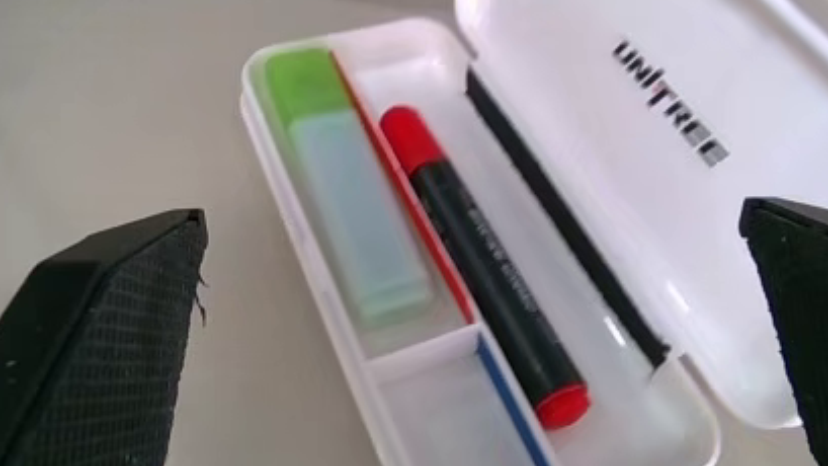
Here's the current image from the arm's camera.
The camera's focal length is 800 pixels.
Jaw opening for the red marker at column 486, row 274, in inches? From the image, the width of the red marker at column 486, row 274 is estimated at 0.6 inches.
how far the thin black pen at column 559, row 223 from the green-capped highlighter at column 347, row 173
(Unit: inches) Taking depth into account, the thin black pen at column 559, row 223 and the green-capped highlighter at column 347, row 173 are 2.9 inches apart.
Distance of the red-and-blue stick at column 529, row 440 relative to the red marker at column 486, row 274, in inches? The vector from the red marker at column 486, row 274 to the red-and-blue stick at column 529, row 440 has a length of 2.0 inches.
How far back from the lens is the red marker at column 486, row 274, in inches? The red marker at column 486, row 274 sits 9.6 inches from the camera.
